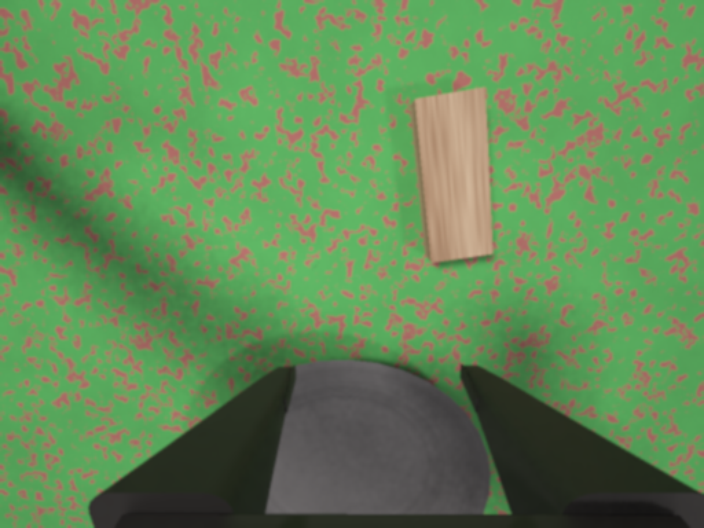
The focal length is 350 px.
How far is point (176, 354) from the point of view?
26.2 cm

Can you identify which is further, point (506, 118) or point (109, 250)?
point (109, 250)

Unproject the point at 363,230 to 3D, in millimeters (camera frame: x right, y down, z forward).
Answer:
(8, -23, 236)

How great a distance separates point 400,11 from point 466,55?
0.05m

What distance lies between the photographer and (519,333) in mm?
256

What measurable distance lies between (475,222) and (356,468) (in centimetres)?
21.8

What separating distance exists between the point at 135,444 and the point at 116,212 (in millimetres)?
191

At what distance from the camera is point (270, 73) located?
21.0 cm

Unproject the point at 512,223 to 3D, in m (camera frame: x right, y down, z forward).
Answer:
(0.107, -0.027, 0.234)

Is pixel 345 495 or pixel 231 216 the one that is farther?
pixel 345 495

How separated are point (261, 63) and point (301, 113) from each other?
3.6 cm

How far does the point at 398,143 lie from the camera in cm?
22.0

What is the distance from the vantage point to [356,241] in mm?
238

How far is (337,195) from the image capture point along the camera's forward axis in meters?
0.23

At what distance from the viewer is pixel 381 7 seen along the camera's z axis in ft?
0.66

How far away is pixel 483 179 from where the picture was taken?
20.7 centimetres
